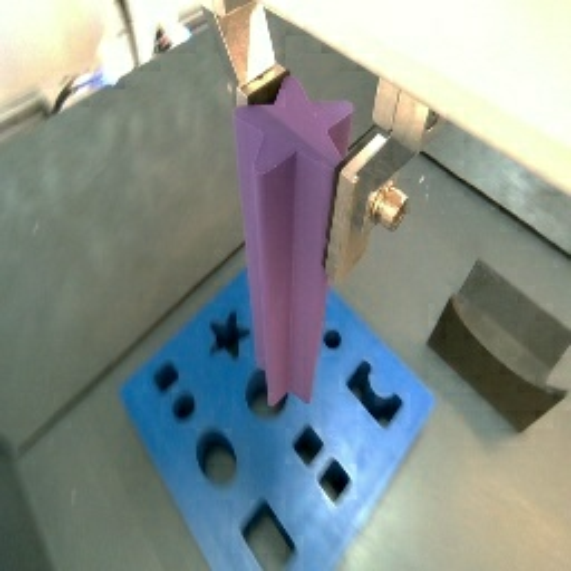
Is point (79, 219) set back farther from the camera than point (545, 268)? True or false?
false

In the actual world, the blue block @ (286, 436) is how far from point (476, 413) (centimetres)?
roughly 21.6 cm

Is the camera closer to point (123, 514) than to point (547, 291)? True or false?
true

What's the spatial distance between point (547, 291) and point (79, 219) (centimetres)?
The distance is about 57.7 cm.

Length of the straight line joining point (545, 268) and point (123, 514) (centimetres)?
I get 56.1 cm.

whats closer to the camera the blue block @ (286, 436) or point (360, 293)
The nearer one is the blue block @ (286, 436).

